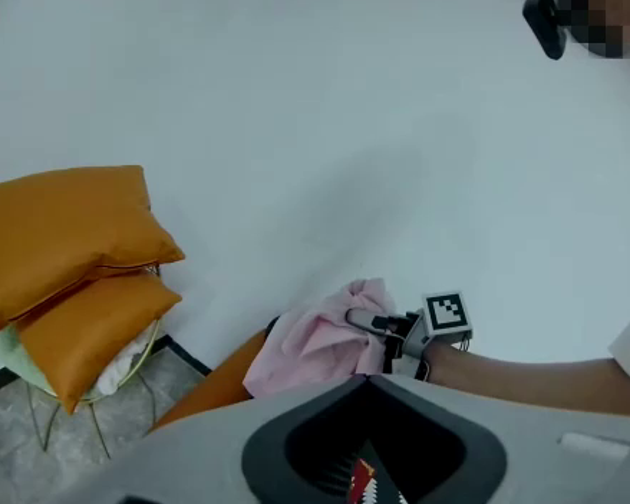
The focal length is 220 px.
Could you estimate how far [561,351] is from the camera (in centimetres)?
44.9

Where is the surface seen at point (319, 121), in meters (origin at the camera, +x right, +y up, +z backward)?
(0.000, 0.435, -0.680)

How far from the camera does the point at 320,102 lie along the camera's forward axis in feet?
2.202

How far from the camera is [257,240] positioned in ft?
2.643

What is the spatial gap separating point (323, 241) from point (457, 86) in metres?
0.694

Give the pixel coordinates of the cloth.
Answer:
(316, 345)

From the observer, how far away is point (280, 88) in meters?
0.706

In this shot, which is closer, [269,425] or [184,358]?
[269,425]

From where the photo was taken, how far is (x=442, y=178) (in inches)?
22.59

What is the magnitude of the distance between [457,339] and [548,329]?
0.688 metres

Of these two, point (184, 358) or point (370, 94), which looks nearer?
point (370, 94)

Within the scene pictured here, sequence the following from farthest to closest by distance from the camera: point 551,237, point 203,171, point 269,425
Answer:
point 203,171 → point 551,237 → point 269,425

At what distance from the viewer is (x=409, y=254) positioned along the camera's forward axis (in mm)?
634

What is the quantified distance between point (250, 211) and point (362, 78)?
60.1cm

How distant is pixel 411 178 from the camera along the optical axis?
0.607 meters

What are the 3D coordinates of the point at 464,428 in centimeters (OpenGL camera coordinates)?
(4.4, -5.6, -4.4)

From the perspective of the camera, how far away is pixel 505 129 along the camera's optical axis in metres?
0.483

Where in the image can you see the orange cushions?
(66, 253)

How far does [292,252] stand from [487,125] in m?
0.782
